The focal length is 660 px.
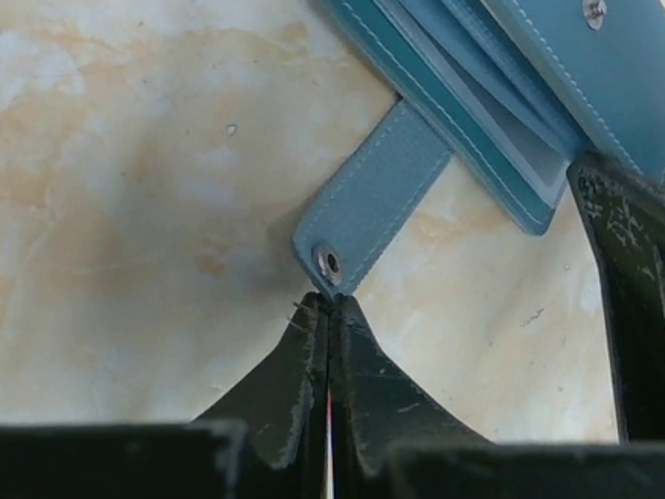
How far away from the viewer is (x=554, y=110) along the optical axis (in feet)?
0.540

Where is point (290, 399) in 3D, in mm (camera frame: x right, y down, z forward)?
(-6, 20, 88)

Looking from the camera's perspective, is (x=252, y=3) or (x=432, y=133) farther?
(x=432, y=133)

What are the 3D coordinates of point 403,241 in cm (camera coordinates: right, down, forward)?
(1.9, -0.2, 17.4)

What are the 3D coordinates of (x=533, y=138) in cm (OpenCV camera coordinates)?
(5.5, -3.1, 18.0)

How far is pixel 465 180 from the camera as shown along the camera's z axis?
18.3 centimetres

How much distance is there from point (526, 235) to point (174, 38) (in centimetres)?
12.3

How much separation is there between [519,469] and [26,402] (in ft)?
0.382

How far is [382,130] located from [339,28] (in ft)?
0.086

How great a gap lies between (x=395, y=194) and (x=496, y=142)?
0.106ft

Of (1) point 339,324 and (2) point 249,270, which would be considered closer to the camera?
(1) point 339,324

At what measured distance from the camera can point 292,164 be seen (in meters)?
0.150

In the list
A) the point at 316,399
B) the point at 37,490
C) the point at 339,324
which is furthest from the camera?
the point at 339,324

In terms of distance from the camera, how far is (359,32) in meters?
0.147

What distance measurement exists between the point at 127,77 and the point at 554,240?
0.469ft

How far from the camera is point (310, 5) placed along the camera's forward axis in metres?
0.144

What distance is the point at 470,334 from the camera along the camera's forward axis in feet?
0.642

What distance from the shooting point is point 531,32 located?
0.146 metres

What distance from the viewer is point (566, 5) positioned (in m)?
0.153

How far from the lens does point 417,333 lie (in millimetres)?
182

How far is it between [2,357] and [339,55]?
9.5 cm

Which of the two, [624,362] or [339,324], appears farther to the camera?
[624,362]

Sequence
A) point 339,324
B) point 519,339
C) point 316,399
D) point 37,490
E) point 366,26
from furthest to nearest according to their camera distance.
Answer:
point 519,339
point 366,26
point 339,324
point 316,399
point 37,490
